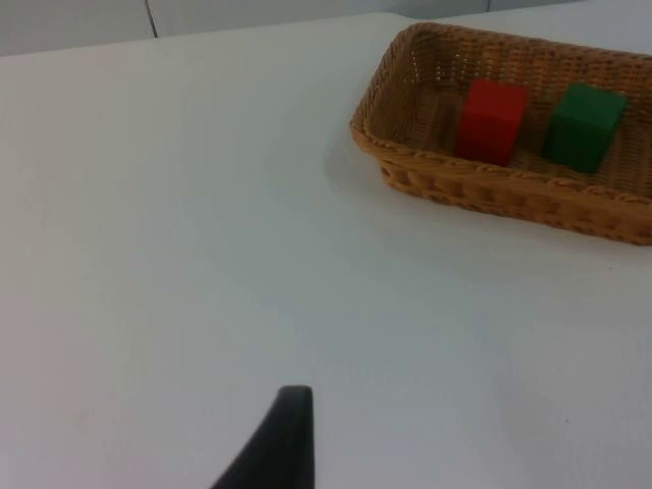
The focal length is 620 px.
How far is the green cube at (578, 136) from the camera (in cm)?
50.5
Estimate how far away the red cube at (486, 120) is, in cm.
50.2
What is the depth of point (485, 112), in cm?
51.8
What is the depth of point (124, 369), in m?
0.446
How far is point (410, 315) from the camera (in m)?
0.468
